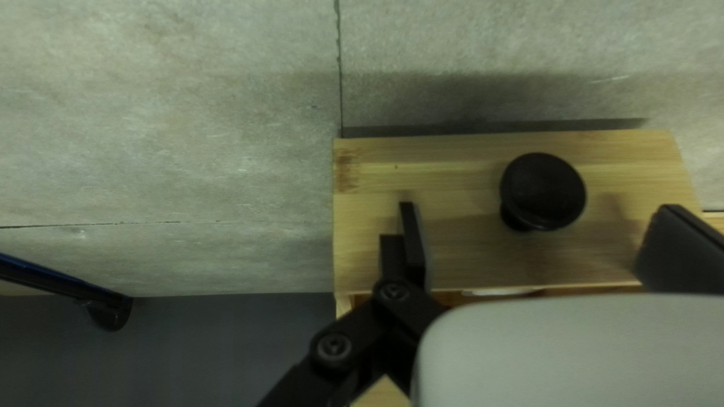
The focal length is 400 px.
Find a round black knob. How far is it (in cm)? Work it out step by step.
Location: (543, 191)
Edge pixels: (499, 192), (586, 191)
Apparent size = √((586 − 499)² + (192 − 191)²) = 87 px
Actual size ≈ 3.3 cm
Distance from the camera = focal length × actual size / apparent size = 400 × 3.3 / 87 = 15.2 cm
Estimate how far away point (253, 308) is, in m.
0.598
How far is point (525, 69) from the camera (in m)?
0.158
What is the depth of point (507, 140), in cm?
18.3
